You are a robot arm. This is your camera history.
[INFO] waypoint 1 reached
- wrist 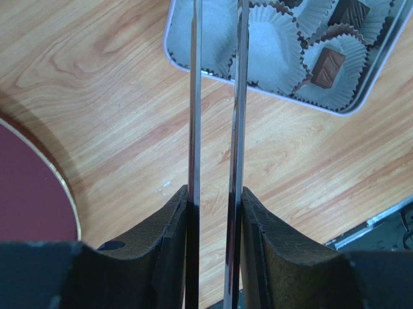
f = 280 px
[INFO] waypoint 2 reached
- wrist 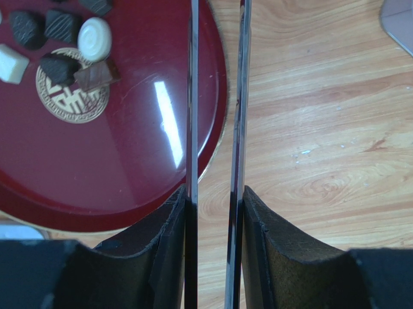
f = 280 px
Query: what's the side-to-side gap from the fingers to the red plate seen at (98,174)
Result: left: 127 millimetres
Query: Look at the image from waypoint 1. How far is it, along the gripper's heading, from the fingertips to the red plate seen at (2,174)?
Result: 82 millimetres
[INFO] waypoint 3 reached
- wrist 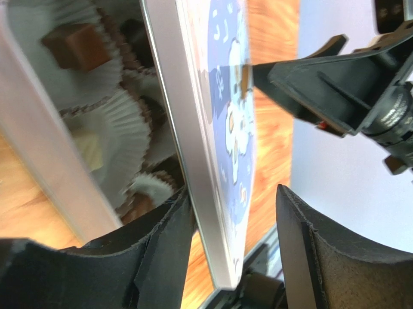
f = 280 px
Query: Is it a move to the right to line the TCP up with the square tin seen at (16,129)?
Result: nope
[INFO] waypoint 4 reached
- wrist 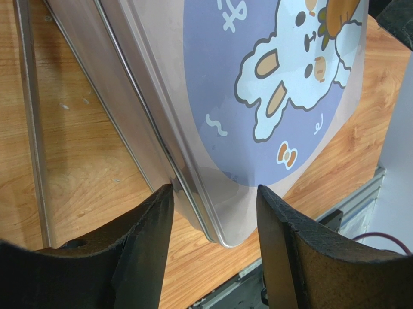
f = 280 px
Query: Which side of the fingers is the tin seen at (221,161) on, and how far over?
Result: right: 3 millimetres
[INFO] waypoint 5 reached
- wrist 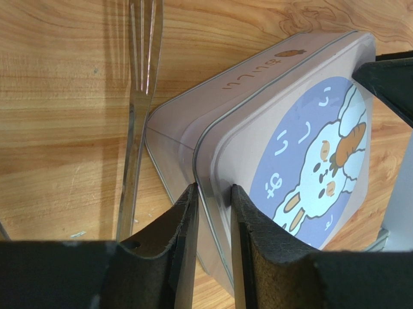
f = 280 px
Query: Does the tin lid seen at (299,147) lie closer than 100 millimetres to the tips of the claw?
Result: yep
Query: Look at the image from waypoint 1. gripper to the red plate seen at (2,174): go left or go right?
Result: left
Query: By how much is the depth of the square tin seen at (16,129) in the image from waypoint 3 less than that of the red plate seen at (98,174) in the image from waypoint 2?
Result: 150 millimetres
